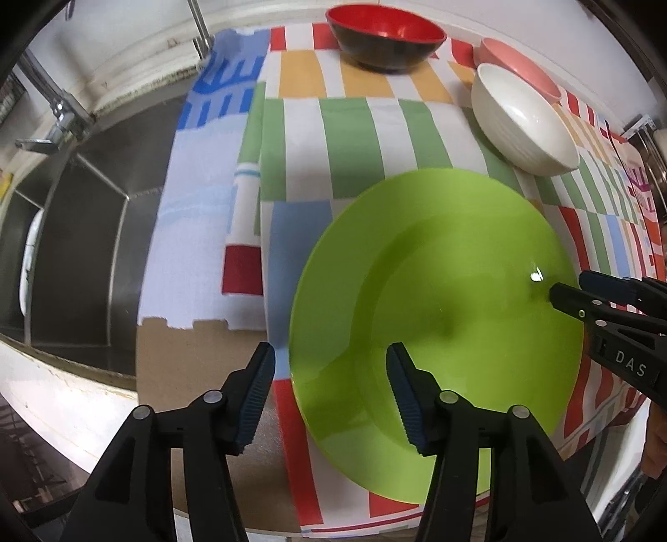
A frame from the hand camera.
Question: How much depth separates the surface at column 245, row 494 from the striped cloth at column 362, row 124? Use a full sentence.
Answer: The depth of the striped cloth at column 362, row 124 exceeds that of the surface at column 245, row 494 by 2.2 in.

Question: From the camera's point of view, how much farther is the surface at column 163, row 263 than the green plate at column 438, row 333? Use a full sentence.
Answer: Along the optical axis, the surface at column 163, row 263 is offset behind the green plate at column 438, row 333 by 0.9 in.

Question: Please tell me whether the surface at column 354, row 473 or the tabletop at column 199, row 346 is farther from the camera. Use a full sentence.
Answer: Of the surface at column 354, row 473 and the tabletop at column 199, row 346, the more distant from the viewpoint is the tabletop at column 199, row 346.

